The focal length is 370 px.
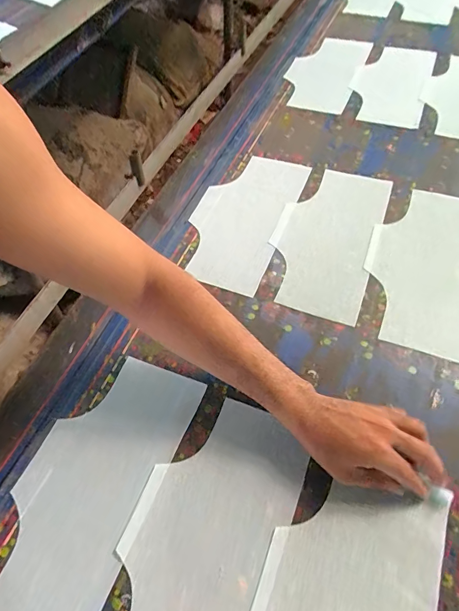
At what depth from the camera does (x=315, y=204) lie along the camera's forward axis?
2.208ft

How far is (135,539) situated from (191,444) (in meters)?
0.118

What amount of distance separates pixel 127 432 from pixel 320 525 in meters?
0.250

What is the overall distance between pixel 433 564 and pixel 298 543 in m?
0.133

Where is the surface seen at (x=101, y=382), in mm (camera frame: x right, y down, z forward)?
(-175, 106, 496)

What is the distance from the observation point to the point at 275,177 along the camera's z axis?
2.388 feet

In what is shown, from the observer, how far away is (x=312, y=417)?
0.411 m

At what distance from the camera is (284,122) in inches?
33.09

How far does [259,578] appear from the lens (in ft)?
1.219

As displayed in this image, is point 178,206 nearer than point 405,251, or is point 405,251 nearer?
point 405,251

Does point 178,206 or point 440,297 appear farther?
point 178,206

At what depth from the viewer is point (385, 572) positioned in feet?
1.239

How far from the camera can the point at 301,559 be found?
15.07 inches

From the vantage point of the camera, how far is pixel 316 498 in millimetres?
411

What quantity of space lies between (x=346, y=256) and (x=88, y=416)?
45.0cm

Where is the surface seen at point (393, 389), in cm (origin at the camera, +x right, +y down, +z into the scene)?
(20.7, 10.8, 48.3)

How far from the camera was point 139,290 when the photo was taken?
375 mm

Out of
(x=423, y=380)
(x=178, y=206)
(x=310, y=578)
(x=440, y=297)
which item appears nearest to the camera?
(x=310, y=578)

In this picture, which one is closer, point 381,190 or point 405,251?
point 405,251

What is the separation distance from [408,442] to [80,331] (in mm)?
462

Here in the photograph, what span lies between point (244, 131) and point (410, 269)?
1.534 ft

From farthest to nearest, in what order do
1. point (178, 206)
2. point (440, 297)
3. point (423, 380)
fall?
point (178, 206)
point (440, 297)
point (423, 380)

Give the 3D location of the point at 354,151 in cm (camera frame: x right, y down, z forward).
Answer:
(24.1, -29.5, 76.4)
